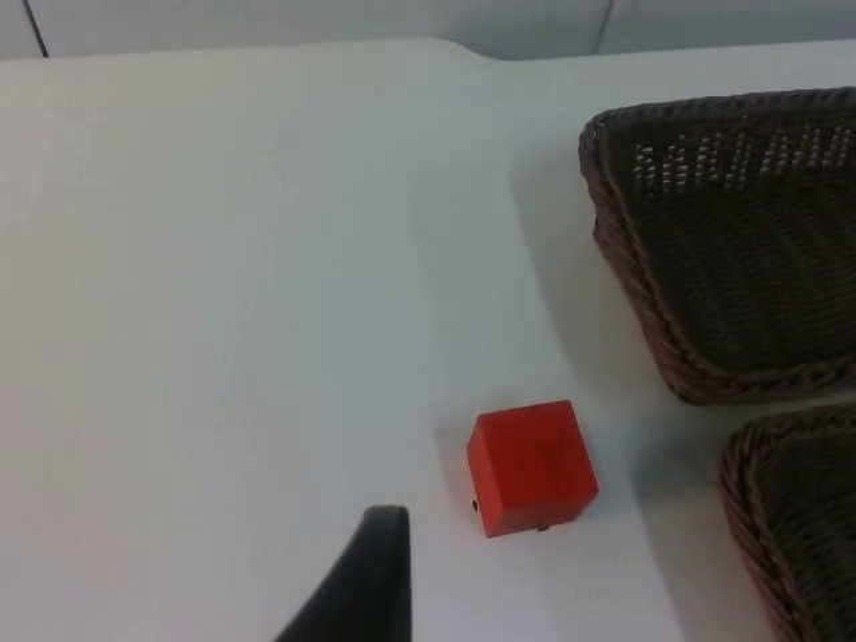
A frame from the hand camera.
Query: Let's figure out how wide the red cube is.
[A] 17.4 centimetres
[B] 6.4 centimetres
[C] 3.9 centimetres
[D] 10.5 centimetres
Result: [B]
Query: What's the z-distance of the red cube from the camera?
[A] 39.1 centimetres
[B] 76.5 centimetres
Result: [A]
